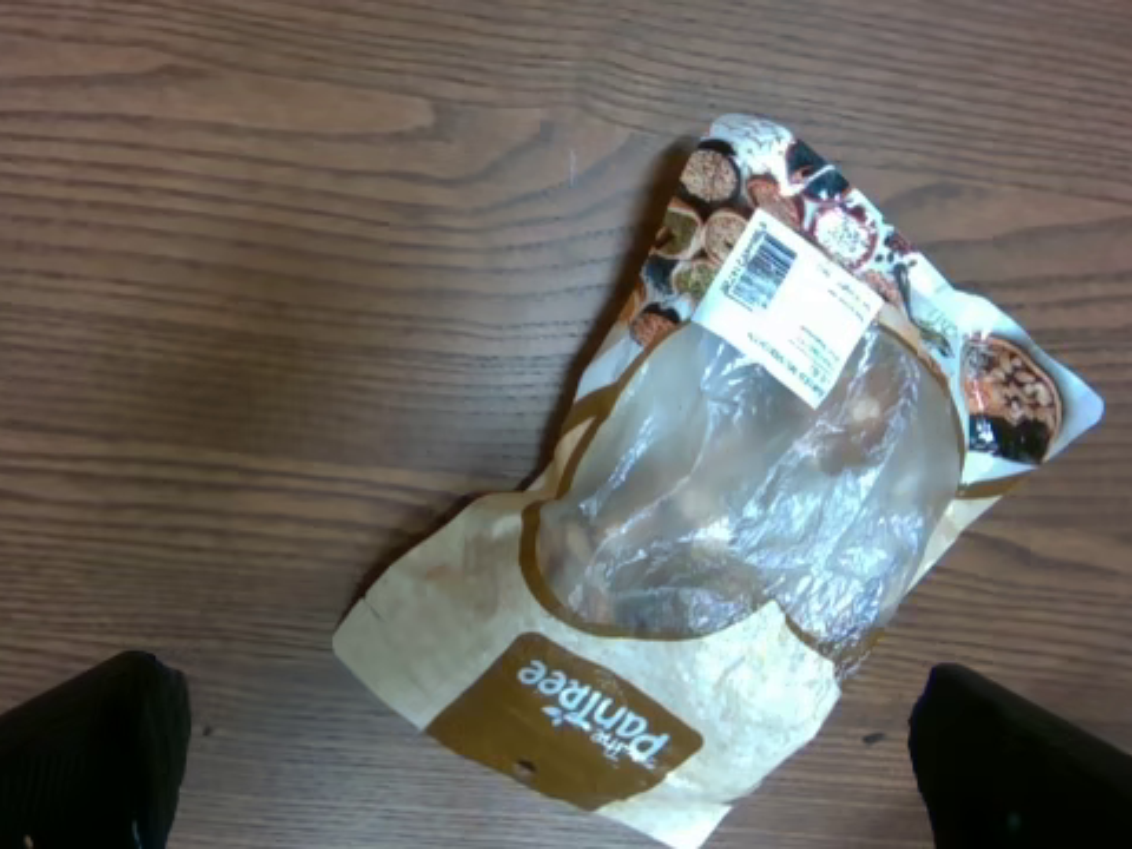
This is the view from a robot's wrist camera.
[request] How wide does the white label near 788,307 measure?
(1) 44 mm
(2) 83 mm
[reply] 1
[request] Checking: how far is the white label near 788,307 from my camera right now?
(1) 1024 mm
(2) 363 mm
(3) 610 mm
(4) 216 mm
[reply] 4
